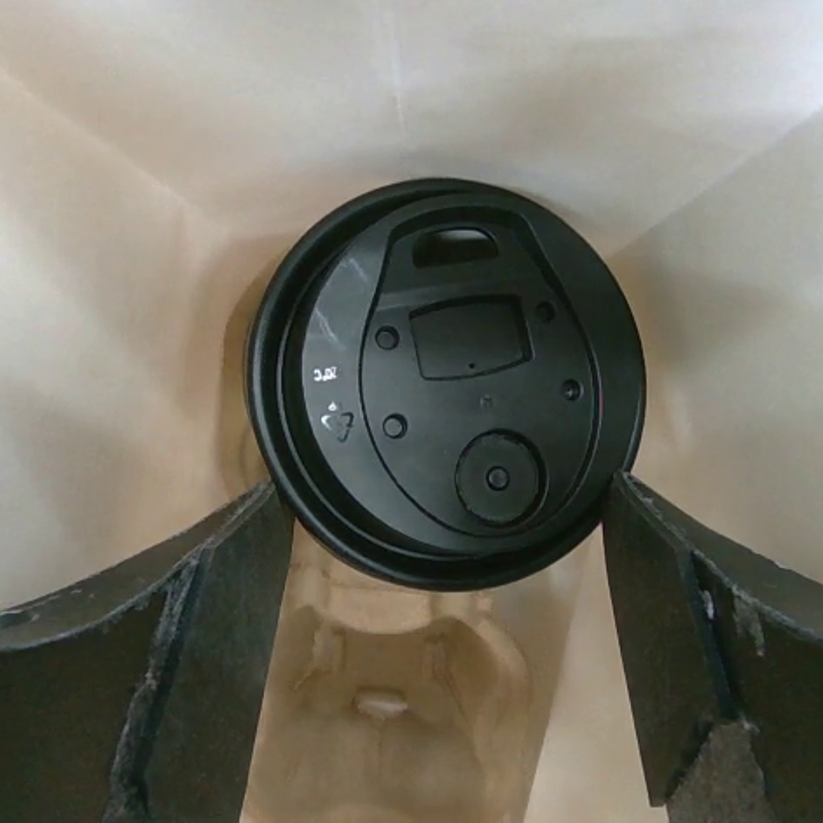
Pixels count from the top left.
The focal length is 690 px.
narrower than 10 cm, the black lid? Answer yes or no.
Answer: yes
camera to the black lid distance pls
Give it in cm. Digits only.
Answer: 14.7
